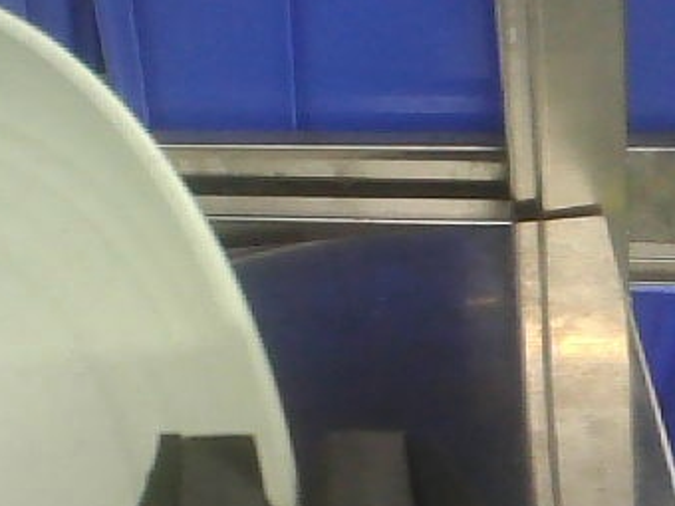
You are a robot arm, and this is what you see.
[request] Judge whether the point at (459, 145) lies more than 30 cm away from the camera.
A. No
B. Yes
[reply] B
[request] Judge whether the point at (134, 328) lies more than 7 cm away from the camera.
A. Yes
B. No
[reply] A
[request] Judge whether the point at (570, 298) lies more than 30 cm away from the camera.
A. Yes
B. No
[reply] A
